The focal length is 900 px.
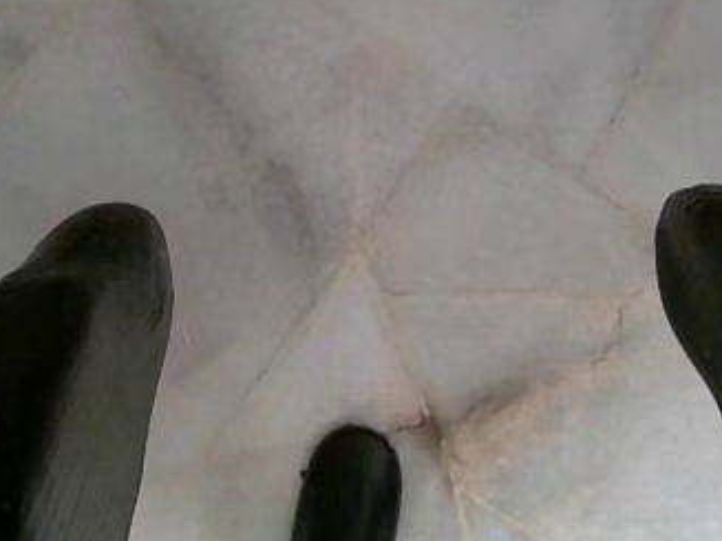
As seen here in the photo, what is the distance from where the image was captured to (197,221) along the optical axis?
683 millimetres

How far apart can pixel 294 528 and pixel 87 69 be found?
38.6 cm

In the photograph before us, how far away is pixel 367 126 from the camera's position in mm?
689

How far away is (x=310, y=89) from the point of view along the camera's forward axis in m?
0.693

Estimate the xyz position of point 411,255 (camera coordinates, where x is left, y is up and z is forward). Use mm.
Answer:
(-38, 12, 677)

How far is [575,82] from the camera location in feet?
2.262

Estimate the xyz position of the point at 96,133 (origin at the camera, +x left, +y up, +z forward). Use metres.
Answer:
(0.211, 0.108, 0.692)

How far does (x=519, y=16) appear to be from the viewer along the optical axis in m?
0.696

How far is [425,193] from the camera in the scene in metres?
0.682

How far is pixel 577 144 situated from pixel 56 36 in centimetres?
42.6

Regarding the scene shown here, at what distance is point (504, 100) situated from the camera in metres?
0.689

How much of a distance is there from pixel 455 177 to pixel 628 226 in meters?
0.133

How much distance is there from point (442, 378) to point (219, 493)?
0.594 ft

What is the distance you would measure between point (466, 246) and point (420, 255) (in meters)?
0.035

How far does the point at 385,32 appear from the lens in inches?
27.43

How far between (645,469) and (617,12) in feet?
1.133

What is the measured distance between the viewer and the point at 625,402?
66.1cm

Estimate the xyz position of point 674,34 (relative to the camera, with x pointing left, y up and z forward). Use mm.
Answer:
(-247, 186, 693)
